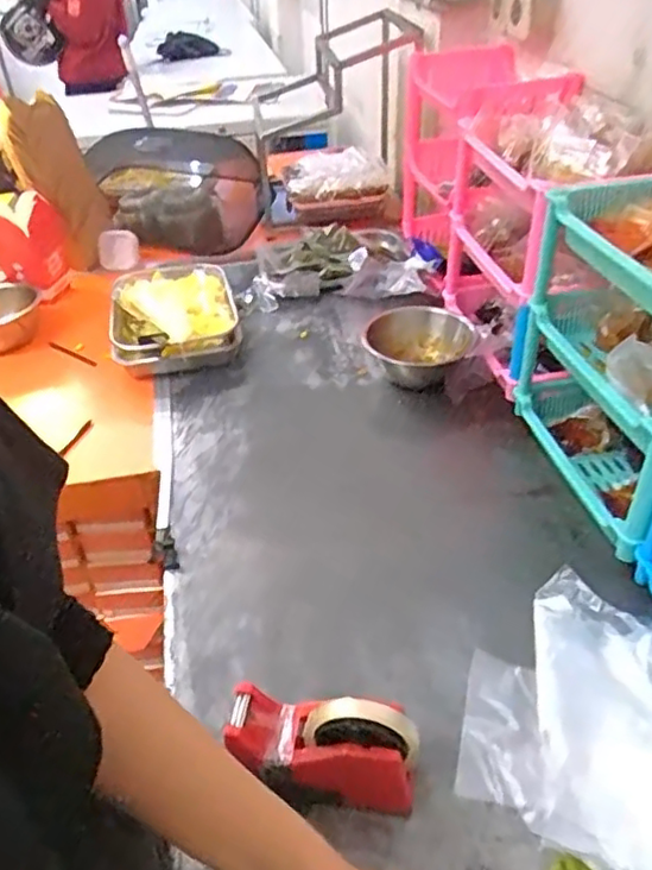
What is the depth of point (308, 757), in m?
0.55
